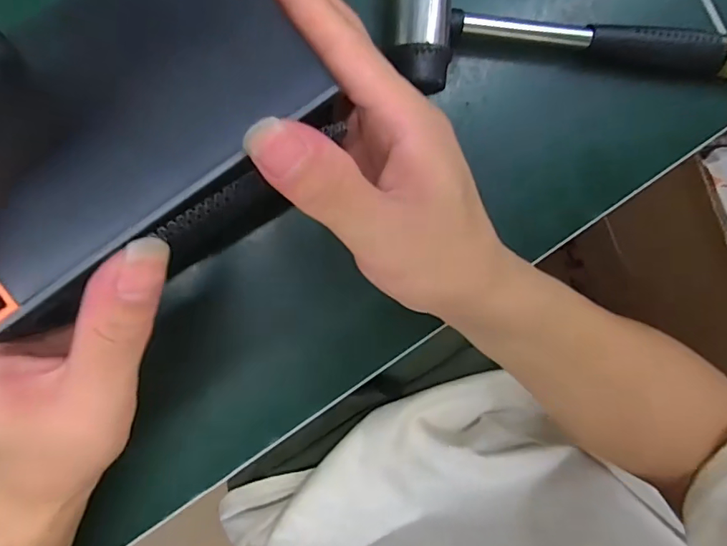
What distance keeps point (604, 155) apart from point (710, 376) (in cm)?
14.9

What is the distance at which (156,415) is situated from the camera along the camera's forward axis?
0.978ft

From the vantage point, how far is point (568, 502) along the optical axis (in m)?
0.344

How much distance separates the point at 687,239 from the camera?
0.542 m

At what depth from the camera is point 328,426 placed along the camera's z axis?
455mm

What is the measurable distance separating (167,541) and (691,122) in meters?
1.315

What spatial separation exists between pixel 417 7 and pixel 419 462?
1.125 ft

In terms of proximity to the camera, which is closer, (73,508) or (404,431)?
(73,508)

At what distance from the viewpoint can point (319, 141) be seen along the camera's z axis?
6.14 inches

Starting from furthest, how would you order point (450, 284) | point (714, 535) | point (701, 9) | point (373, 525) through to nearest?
point (373, 525) → point (701, 9) → point (714, 535) → point (450, 284)

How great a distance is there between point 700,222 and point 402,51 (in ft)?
1.367

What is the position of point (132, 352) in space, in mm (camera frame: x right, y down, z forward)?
(-79, 27, 166)

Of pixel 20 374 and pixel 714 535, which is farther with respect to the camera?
pixel 714 535

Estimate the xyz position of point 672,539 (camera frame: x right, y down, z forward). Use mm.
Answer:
(164, 141, 280)

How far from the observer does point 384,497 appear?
0.402 m

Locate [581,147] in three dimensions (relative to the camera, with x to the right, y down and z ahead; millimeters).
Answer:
(136, -79, 307)

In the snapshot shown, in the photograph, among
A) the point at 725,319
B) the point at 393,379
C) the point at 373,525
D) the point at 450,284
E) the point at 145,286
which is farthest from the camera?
the point at 725,319

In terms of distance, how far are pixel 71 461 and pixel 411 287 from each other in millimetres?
135

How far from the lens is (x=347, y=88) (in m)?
0.170

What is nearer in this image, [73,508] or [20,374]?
[20,374]

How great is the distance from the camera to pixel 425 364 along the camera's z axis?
0.434 meters

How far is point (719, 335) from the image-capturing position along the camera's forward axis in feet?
1.886

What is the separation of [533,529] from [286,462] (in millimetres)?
214
